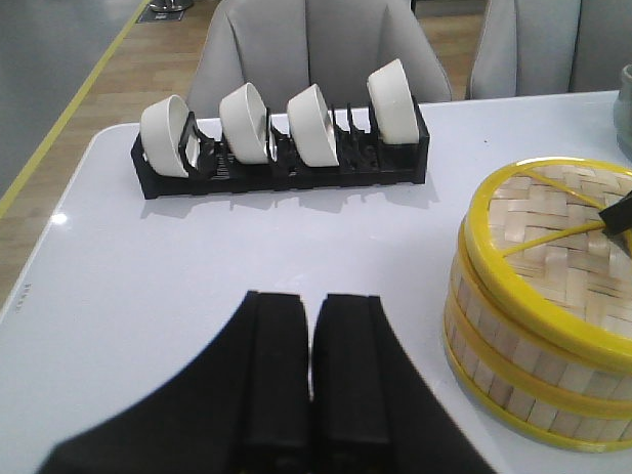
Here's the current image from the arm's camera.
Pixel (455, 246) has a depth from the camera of 61.7 centimeters.
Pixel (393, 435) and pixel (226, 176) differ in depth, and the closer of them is pixel (393, 435).
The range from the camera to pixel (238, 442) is 6.9 centimeters.
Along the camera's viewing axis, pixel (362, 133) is 76.5 centimeters out.
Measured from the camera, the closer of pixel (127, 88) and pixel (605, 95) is pixel (605, 95).
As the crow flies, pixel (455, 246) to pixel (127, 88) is 261.1 centimeters.
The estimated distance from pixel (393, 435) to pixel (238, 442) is 2.3 centimeters.
